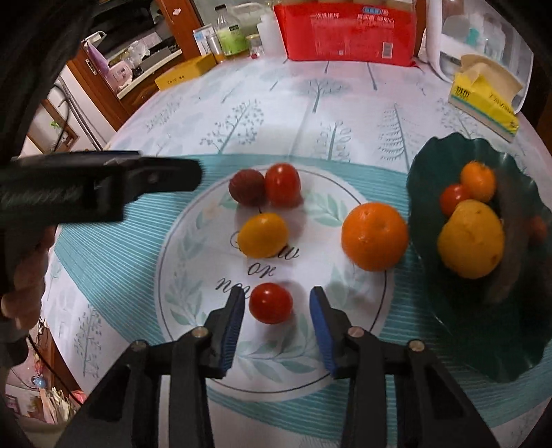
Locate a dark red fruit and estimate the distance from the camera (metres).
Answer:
[247, 187], 0.159 metres

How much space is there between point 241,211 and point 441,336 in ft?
0.63

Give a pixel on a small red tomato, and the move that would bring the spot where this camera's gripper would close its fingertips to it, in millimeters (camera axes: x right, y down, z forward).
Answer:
(271, 303), offset (-4, 3, -8)

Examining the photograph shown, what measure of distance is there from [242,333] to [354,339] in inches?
3.52

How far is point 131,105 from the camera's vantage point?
0.91 m

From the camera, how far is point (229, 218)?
18.2cm

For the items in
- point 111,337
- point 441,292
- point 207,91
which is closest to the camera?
point 441,292

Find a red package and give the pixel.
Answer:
(348, 31)

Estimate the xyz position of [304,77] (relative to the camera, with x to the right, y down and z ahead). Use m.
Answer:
(0.048, -0.278, 0.287)

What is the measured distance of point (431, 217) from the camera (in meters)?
0.13

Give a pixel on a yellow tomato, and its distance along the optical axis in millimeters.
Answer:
(263, 234), 138 millimeters

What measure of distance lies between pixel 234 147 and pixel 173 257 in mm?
140

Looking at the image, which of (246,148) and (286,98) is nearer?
(246,148)

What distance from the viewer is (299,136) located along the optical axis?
212mm

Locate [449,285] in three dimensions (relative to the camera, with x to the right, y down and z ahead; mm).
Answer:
(118, 33, 106)

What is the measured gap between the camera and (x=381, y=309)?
0.12m

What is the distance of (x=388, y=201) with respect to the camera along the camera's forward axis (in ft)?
0.52

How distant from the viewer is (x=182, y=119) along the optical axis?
0.30 m

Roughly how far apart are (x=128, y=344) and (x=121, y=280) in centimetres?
7.0

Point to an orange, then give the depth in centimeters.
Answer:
[374, 236], 11.3 centimeters

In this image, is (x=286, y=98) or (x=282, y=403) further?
(x=286, y=98)

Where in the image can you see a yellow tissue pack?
[483, 100]

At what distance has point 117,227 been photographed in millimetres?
219
